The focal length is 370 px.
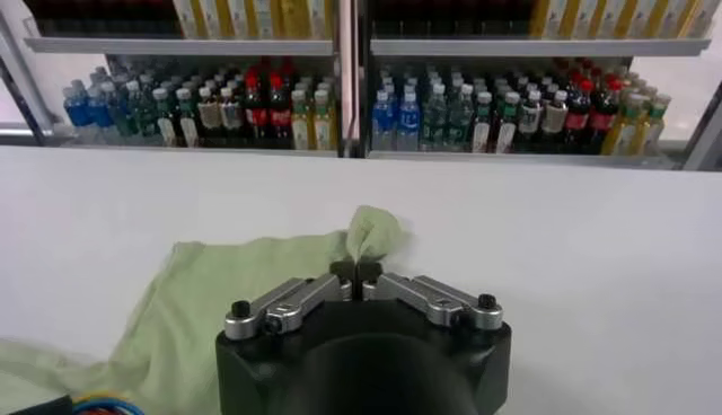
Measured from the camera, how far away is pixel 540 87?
3.758 ft

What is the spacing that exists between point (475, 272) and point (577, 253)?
0.114 metres

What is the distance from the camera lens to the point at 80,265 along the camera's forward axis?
36.9 centimetres

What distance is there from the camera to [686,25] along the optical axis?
940mm

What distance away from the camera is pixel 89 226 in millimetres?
423

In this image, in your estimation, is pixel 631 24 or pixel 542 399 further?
pixel 631 24

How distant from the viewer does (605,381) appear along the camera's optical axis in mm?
263

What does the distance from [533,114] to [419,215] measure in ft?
2.677

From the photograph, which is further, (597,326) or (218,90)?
(218,90)

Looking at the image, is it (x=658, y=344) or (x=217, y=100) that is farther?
(x=217, y=100)

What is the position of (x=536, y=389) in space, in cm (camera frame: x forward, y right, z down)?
(25.9, 12.1, 12.7)

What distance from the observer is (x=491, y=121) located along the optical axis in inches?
44.31

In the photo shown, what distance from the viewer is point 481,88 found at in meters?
1.130

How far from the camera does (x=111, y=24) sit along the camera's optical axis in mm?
1053

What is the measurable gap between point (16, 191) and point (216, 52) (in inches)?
27.65

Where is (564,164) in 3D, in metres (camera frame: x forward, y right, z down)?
(1.082, 0.588, -0.132)

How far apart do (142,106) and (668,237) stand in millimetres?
1332

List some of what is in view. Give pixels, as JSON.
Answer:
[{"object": "shirt", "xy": [372, 234]}]
